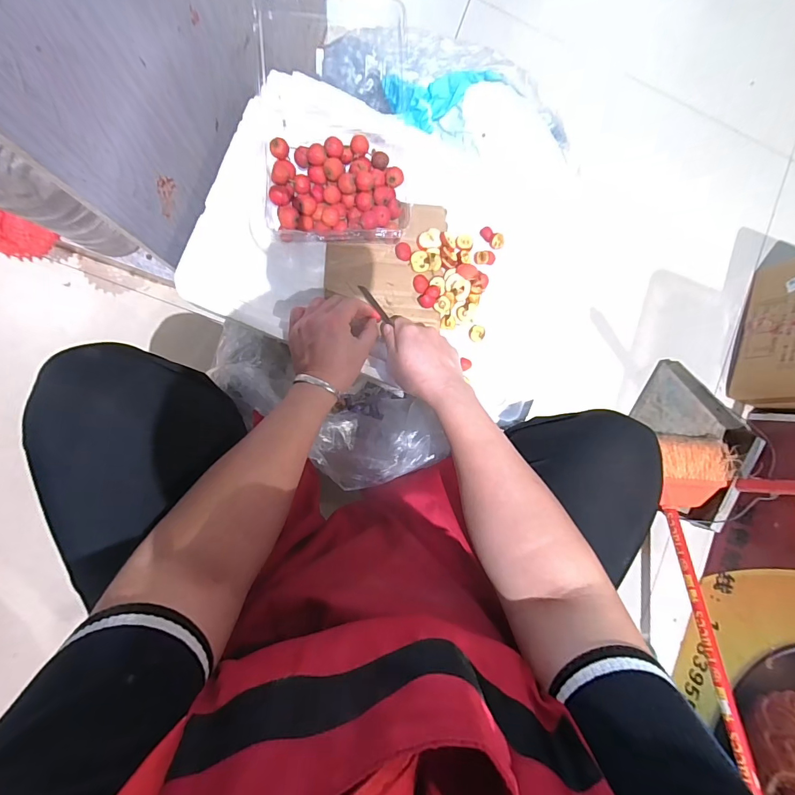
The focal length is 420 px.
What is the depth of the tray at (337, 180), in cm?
49.5
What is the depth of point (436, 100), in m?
0.520
